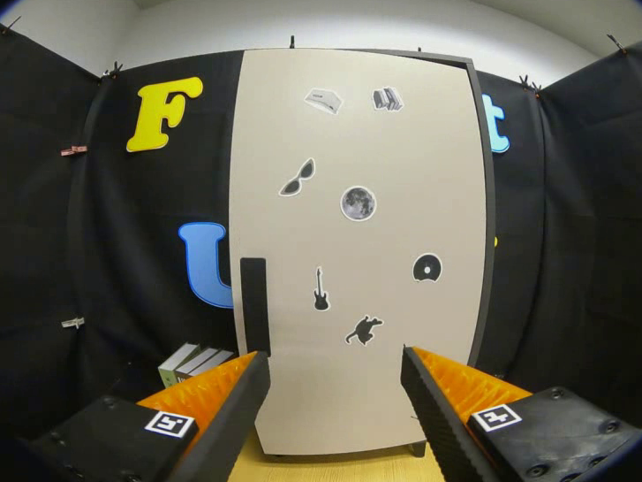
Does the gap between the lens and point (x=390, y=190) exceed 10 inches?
yes
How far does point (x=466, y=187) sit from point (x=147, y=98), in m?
1.094 metres
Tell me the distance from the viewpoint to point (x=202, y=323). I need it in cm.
84.6 centimetres
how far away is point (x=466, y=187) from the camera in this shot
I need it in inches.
13.5 inches
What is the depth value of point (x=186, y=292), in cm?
84.4 centimetres
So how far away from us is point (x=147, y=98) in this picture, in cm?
81.0 centimetres
